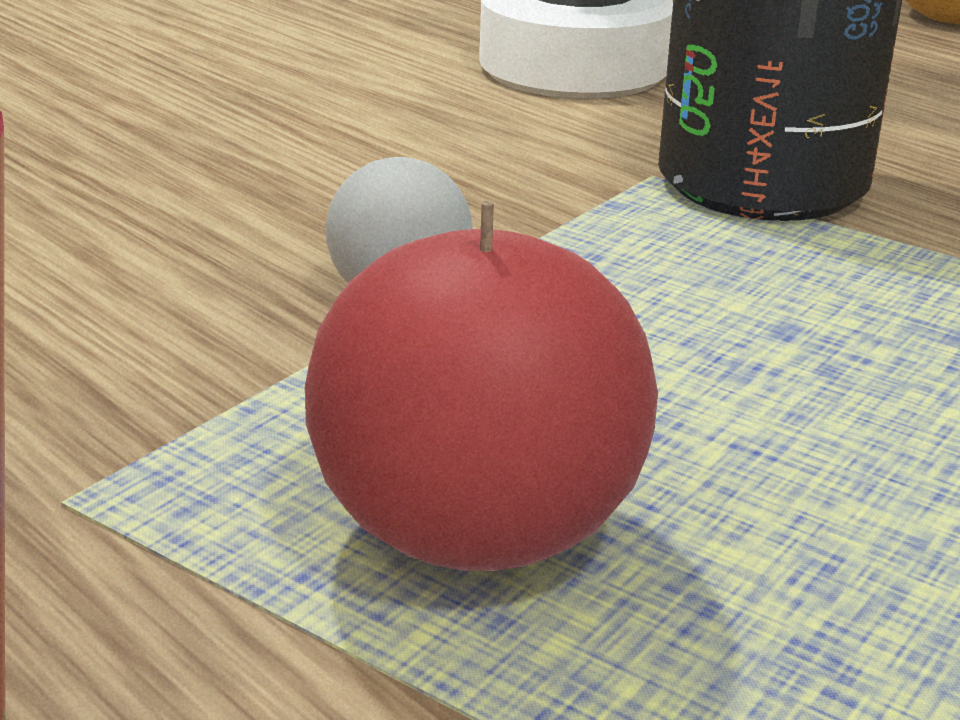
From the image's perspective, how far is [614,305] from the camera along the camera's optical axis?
0.977 feet

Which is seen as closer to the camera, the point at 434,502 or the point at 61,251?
the point at 434,502

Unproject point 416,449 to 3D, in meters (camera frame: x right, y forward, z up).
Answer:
(-0.012, 0.279, -0.017)

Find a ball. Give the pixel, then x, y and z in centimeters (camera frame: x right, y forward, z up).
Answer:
(390, 211), at (-2.5, 40.4, 4.1)

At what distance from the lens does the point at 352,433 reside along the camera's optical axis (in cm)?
28.7

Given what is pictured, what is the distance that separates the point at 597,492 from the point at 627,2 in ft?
1.222

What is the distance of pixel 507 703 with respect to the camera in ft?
0.917

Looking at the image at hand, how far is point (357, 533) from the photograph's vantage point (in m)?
0.328

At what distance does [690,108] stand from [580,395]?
0.233 metres

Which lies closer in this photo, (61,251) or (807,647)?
(807,647)

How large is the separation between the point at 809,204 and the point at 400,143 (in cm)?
15.9

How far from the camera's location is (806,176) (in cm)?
48.4

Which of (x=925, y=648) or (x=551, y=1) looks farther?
(x=551, y=1)

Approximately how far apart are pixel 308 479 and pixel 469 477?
0.078 metres

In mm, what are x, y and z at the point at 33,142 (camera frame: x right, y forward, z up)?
(-167, 545, 81)

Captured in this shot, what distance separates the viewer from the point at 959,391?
0.394 meters

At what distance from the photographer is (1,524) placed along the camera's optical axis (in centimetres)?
25.3

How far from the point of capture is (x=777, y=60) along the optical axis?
0.466 metres
